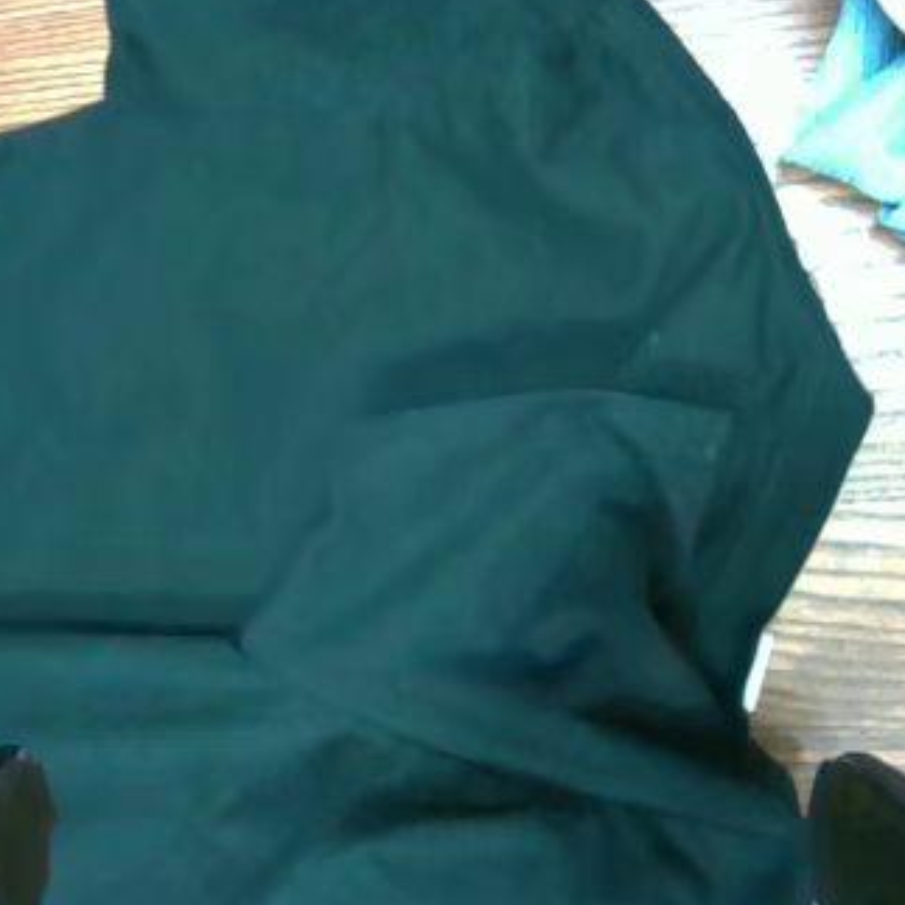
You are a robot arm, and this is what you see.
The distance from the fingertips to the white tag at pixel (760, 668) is 23.7 cm.
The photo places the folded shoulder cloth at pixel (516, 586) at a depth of 29.6 cm.
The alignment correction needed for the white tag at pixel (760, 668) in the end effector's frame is 11.0 cm right and 11.5 cm down.
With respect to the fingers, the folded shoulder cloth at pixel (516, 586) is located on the right.
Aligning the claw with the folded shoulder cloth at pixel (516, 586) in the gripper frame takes 2.8 cm right and 8.7 cm down.
